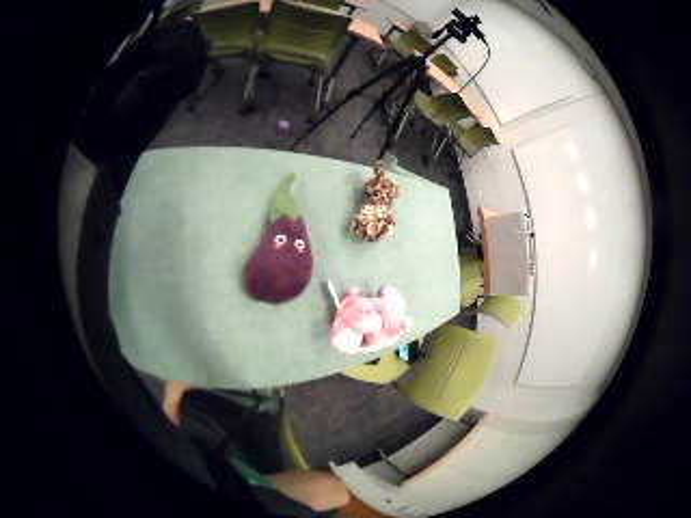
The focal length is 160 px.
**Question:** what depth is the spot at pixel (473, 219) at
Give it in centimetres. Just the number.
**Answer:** 215.8

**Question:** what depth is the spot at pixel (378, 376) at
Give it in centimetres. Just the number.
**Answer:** 67.3

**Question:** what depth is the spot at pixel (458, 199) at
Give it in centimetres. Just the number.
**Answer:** 201.0

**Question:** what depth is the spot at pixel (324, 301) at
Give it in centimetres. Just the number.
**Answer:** 28.8

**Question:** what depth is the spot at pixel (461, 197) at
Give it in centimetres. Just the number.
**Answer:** 205.4

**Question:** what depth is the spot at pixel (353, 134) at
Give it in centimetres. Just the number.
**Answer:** 122.0

